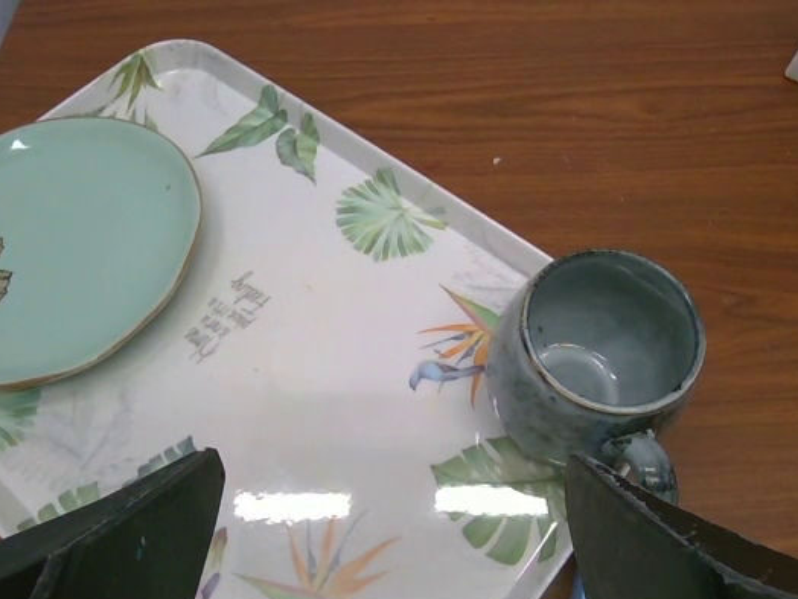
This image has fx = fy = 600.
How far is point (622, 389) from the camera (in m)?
0.320
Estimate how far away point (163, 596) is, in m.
0.114
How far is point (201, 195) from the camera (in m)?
0.364
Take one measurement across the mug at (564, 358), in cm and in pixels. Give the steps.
Actual size ~ 8.8 cm
Opposite edges: (490, 344), (692, 384)
Size in pixels = sqrt((692 - 490)**2 + (384 - 344)**2) = 206 px
